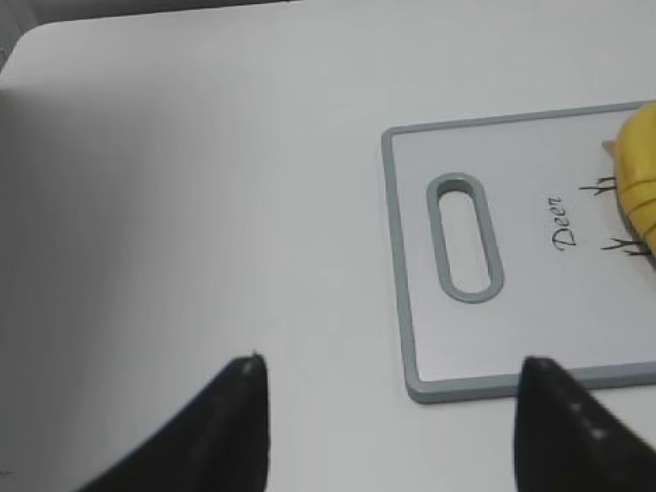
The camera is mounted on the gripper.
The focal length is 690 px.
What's the z-distance of the point at x=426, y=181 from the camera? Tell me briefly. Answer: Roughly 18.8 inches.
What's the depth to the point at x=346, y=311? Tell me briefly. Answer: 16.7 inches or so.
From the camera, how far is the point at x=547, y=480? Tell me briefly. Answer: The point at x=547, y=480 sits about 3.9 inches away.
I need to know which of the point at x=356, y=233 and the point at x=39, y=460 is farther from the camera. Tell me briefly. Answer: It's the point at x=356, y=233.
What's the 3D distance the point at x=346, y=311 to the point at x=456, y=288? Tell me briefly. Answer: Best guess: 2.7 inches.
I need to know if the point at x=456, y=288 is closer than 40 inches to the camera. Answer yes or no. Answer: yes
